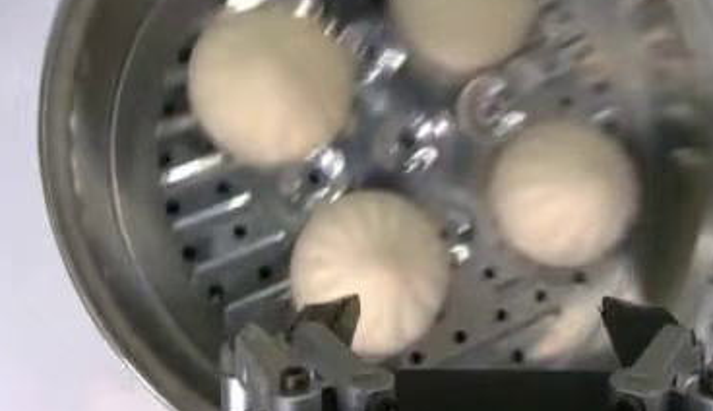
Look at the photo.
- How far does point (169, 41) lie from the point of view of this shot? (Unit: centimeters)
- 32.3 cm
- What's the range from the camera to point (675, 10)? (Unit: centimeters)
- 28.9 cm
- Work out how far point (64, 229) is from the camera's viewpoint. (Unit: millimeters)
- 248 mm
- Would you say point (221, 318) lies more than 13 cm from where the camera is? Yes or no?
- Yes
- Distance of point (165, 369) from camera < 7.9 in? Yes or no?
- No
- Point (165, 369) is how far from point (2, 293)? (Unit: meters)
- 0.251 m
